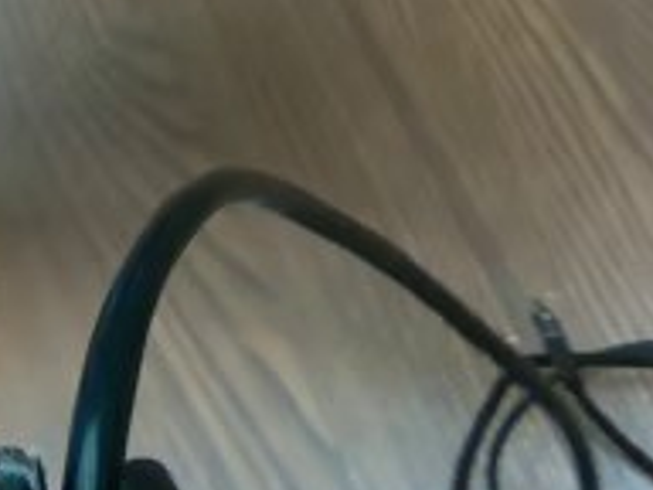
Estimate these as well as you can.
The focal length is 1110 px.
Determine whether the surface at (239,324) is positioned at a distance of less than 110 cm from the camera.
yes
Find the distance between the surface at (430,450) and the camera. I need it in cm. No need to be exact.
about 45 cm
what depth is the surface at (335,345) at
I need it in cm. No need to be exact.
about 47 cm
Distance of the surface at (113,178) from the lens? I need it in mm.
about 520 mm
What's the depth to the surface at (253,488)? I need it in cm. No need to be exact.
about 46 cm
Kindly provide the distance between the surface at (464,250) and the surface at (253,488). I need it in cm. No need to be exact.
about 13 cm
